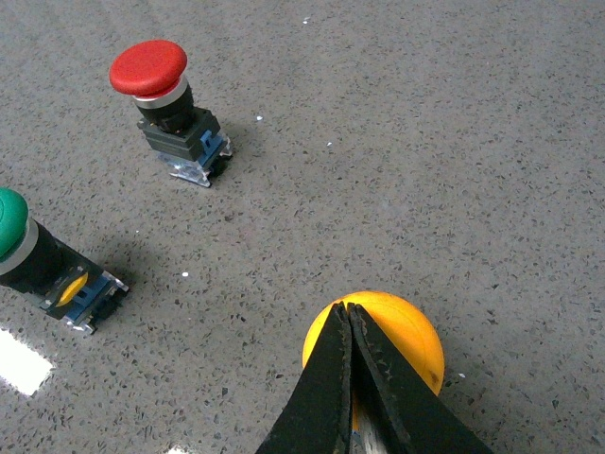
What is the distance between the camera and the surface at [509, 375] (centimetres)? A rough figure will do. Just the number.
17
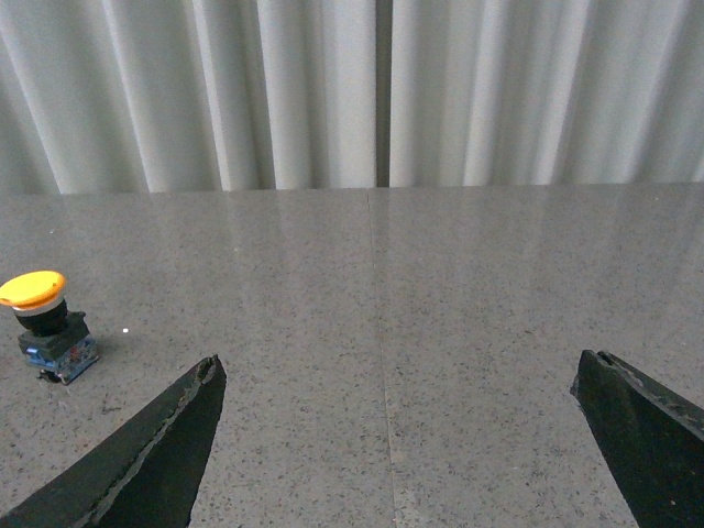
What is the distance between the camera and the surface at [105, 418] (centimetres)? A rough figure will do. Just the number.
30
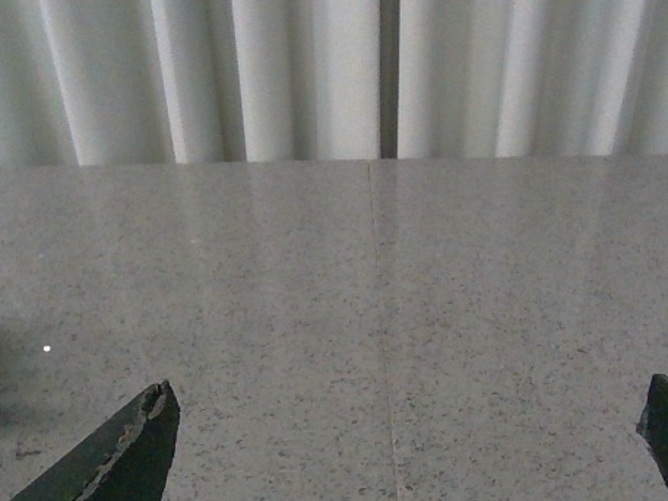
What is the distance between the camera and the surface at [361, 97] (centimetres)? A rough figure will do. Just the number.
67
